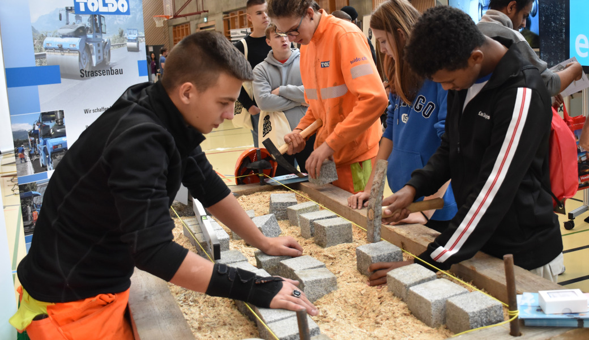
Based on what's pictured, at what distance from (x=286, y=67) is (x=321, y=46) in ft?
4.58

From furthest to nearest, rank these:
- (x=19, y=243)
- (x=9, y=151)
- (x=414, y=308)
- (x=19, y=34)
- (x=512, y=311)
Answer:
(x=9, y=151), (x=19, y=243), (x=19, y=34), (x=414, y=308), (x=512, y=311)

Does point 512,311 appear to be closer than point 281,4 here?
Yes

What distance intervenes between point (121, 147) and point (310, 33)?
5.05 ft

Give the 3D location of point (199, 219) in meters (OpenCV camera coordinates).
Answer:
(-0.42, 0.22, 2.05)

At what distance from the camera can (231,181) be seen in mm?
6078

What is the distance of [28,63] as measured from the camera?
103 inches

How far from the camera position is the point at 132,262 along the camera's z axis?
1409 millimetres

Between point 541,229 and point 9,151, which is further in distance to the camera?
point 9,151

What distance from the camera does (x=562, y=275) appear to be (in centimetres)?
334

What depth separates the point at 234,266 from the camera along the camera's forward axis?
1.67m

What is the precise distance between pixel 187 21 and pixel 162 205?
74.4 ft

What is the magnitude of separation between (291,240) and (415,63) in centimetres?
84

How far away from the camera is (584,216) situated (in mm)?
4562

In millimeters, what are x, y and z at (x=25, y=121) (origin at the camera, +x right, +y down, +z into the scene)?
(-1535, -277, 2646)

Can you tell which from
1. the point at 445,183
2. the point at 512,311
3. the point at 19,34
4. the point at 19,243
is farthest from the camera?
the point at 19,243

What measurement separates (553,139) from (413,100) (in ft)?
2.47

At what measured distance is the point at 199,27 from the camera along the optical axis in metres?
20.9

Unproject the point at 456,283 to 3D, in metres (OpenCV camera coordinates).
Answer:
(0.55, 0.38, 1.57)

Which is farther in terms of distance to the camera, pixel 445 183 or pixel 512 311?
pixel 445 183

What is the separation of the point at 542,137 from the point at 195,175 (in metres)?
1.16

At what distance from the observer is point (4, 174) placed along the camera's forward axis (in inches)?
252

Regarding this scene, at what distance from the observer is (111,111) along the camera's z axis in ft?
4.25
